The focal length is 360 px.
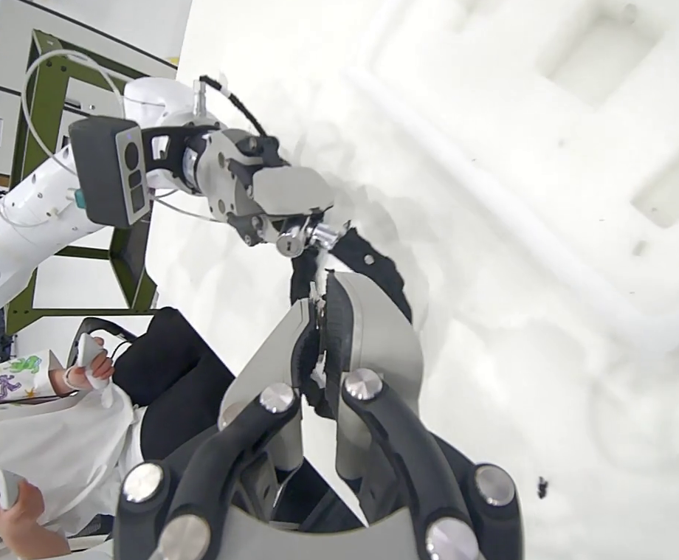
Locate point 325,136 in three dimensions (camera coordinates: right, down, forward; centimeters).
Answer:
(-1.7, -15.2, 38.4)

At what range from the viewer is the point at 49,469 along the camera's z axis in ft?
2.13

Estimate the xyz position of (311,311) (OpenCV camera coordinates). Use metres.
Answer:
(-0.011, 0.012, 0.121)

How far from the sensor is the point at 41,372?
0.74 metres

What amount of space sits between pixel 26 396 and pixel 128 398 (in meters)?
0.21

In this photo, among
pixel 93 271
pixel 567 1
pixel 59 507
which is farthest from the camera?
pixel 93 271

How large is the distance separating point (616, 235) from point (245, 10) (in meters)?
0.55

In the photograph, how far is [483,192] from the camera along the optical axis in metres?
0.23

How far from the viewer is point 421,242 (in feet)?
1.00

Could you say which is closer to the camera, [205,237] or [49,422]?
[205,237]

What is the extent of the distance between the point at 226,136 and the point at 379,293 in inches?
9.25

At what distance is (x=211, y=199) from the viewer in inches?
12.55

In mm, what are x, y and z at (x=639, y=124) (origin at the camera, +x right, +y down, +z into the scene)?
(158, -82, 182)

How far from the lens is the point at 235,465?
6.8 cm

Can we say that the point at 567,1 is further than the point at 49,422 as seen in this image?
No

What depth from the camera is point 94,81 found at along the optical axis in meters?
0.80

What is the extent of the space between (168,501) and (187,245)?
1.934 feet

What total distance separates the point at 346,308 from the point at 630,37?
0.23 m

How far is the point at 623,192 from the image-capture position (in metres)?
0.18

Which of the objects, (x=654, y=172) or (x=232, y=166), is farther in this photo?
(x=232, y=166)

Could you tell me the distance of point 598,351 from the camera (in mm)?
217

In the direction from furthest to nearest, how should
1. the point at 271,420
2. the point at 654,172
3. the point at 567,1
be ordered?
the point at 567,1, the point at 654,172, the point at 271,420

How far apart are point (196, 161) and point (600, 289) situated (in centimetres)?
31.2
